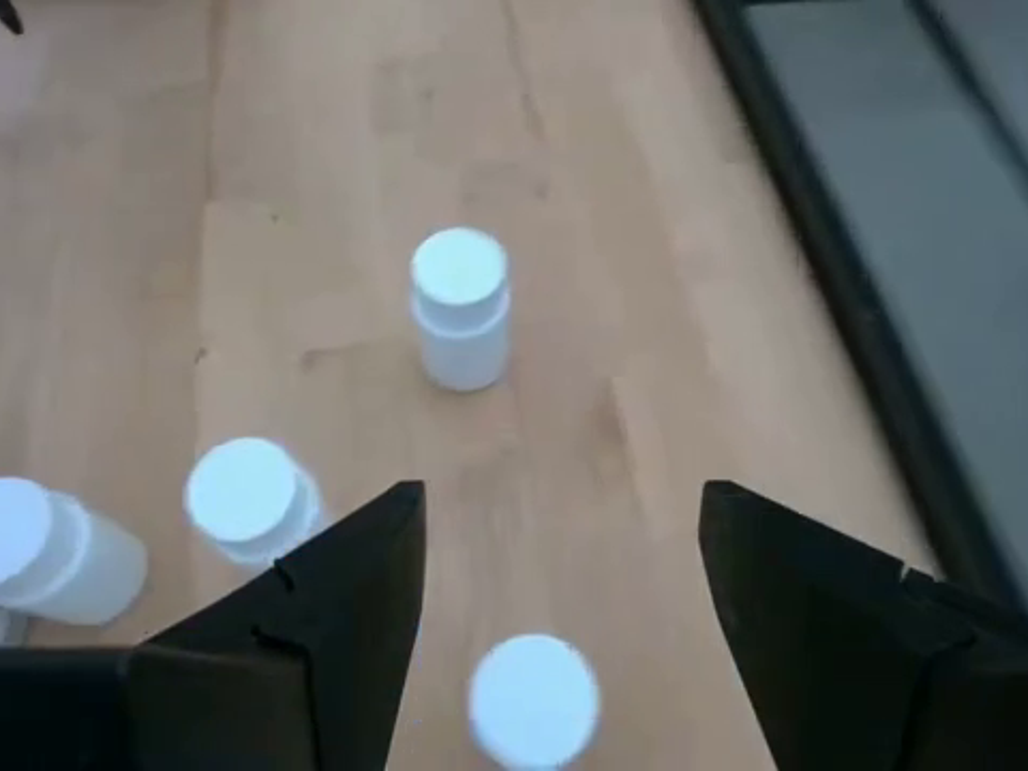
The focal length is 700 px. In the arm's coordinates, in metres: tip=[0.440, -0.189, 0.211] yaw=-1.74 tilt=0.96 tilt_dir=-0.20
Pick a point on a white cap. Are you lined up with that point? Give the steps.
White cap: pixel (536, 692)
Spot straight below the gripper: (507, 680)
Gap right in the image ≈ 0.009 m
Gap up in the image ≈ -0.004 m
Image right, in the arm's axes = (cos(yaw), sin(yaw)) = (cos(-1.74), sin(-1.74)) = (-0.168, -0.986)
Image up, in the arm's axes = (-sin(yaw), cos(yaw)) = (0.986, -0.168)
Move = gap right · image right + gap up · image up = 0.009 · (-0.168, -0.986) + (-0.004) · (0.986, -0.168) = (-0.005, -0.008) m
New position = tip + move = (0.440, -0.189) + (-0.005, -0.008) = (0.435, -0.197) m
Length of the move = √((-0.005)² + (-0.008)²) = 0.009 m
Lined up (within 0.02 m)? 0.009 < 0.02, so yes
